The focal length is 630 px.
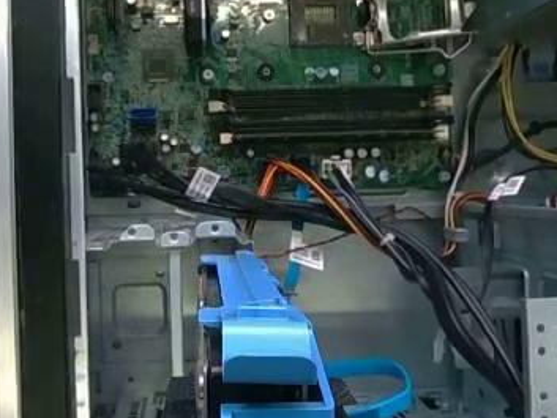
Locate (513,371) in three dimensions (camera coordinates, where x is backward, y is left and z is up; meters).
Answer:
(-0.328, -0.116, -0.080)

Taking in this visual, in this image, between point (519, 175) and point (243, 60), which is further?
point (243, 60)

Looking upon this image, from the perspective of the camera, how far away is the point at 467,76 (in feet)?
1.457

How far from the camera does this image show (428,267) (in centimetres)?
36.4

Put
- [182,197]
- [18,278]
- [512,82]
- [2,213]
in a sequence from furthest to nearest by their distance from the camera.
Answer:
[512,82]
[2,213]
[182,197]
[18,278]

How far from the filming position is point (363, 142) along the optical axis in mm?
421

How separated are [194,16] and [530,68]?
24.8cm

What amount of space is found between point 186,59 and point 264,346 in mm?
318

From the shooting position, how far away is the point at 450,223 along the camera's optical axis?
0.420 metres

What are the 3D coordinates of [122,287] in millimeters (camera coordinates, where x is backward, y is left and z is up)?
(-419, 106, -53)

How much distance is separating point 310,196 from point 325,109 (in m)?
0.064

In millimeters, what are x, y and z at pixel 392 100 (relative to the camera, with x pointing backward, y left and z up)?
(-421, -75, 73)

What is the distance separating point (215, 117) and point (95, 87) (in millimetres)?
81

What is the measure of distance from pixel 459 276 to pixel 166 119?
0.203 metres

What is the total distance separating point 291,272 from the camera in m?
0.370

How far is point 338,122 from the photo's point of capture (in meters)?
0.414

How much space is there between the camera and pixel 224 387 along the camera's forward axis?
0.122 meters

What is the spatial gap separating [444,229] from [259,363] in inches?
12.64

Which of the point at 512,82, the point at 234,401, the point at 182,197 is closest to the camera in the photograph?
the point at 234,401

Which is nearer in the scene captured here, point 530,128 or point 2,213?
point 2,213

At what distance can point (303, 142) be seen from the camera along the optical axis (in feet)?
1.351

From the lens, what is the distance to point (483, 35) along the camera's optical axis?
0.399 metres
